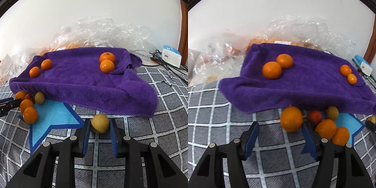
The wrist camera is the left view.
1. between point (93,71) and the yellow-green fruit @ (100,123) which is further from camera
point (93,71)
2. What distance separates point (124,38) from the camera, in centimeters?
30.0 centimeters
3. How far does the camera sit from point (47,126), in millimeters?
131 millimeters
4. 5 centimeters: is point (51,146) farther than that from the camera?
yep
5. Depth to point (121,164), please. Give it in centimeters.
8.0 centimeters
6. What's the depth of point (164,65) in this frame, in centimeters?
22.4 centimeters
